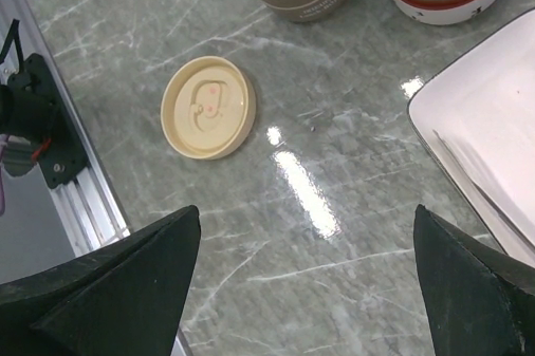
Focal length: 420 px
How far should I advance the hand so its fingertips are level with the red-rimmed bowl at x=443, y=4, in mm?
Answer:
252 mm or so.
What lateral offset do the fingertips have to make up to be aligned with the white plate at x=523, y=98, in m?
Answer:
Maybe 0.181 m right.
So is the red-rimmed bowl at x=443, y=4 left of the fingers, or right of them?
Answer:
My answer: right.
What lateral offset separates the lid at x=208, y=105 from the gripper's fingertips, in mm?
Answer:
It comes to 123 mm left.
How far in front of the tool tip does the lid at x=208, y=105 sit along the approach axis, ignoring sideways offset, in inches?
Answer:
Estimated 10.9 in.
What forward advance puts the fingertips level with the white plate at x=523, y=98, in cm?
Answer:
I'd say 19.3 cm.
